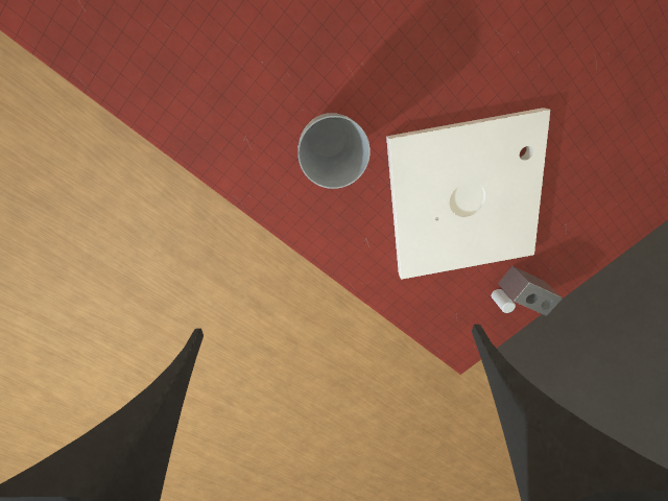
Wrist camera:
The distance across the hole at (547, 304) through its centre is 1.8 centimetres.
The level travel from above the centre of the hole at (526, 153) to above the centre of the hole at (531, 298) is 21.0 centimetres.
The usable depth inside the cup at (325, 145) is 8.2 centimetres.
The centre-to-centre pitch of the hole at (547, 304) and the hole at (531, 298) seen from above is 2.9 centimetres.
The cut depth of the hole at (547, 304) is 0.8 centimetres.
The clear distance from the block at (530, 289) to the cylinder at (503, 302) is 0.6 centimetres.
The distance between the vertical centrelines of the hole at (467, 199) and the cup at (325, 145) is 20.3 centimetres.
